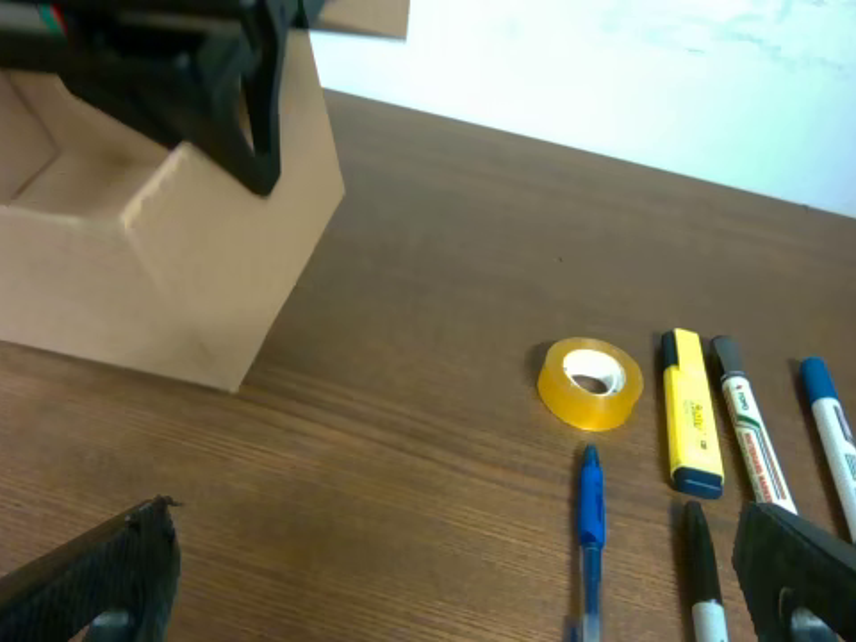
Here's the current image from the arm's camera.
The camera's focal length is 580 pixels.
Query: 9 centimeters of clearance, enough for the yellow tape roll seen at x=587, y=362? Write 1 for yes and 0 for no.
Result: 1
Query: Estimate, in the real 3D scene, the distance from the blue marker seen at x=853, y=489 to the yellow highlighter seen at x=694, y=448.
Result: 8.2 centimeters
Query: What is the depth value of the yellow tape roll seen at x=587, y=362?
Result: 33.1 centimeters
